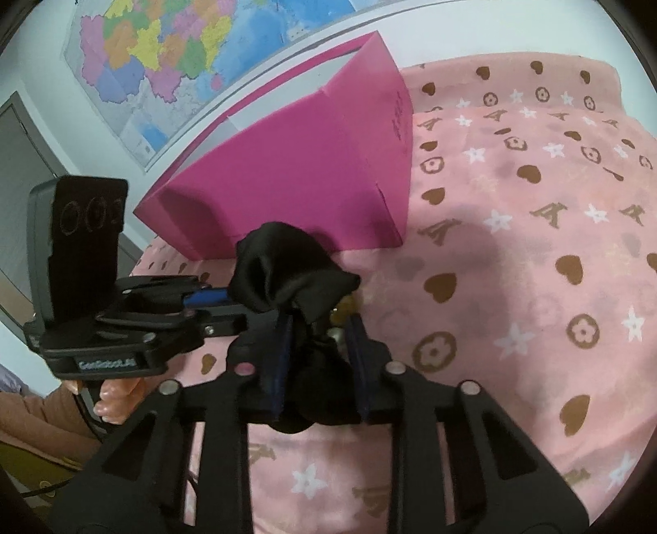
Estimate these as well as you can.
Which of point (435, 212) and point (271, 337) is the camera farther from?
point (435, 212)

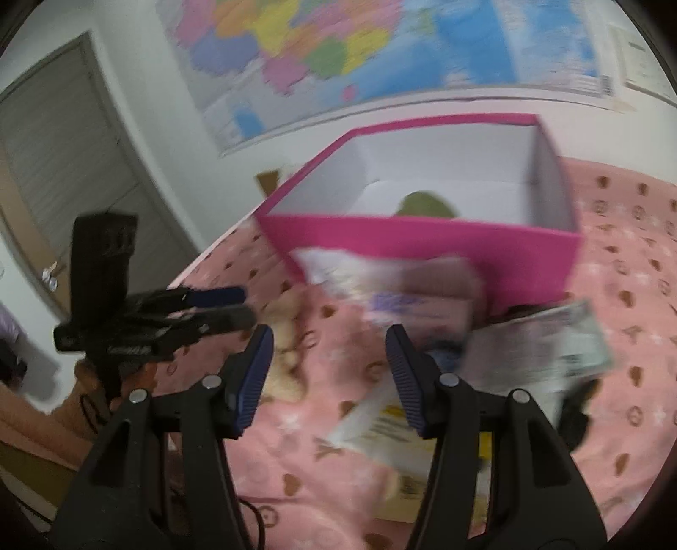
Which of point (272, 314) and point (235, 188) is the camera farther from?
point (235, 188)

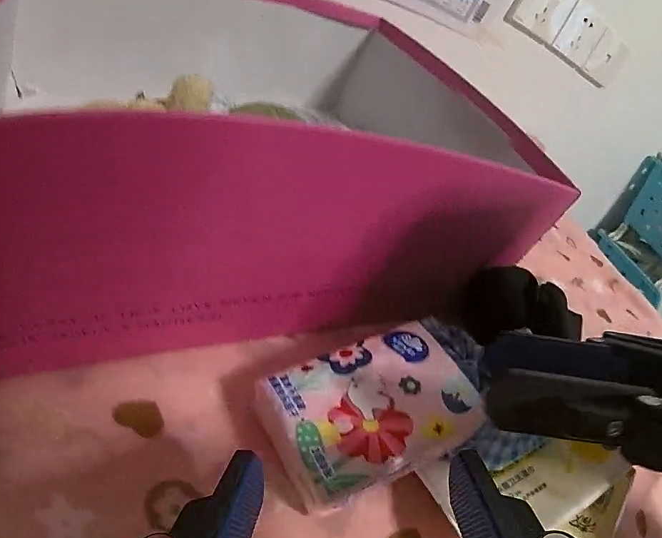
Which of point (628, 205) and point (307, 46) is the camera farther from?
point (628, 205)

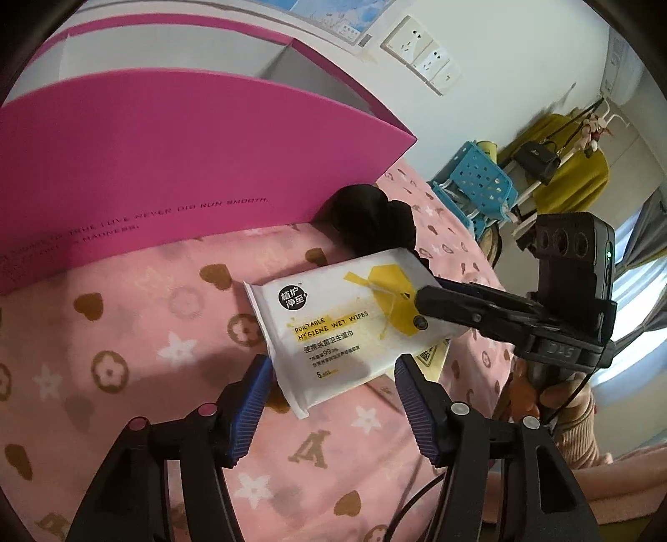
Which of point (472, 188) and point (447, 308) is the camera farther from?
point (472, 188)

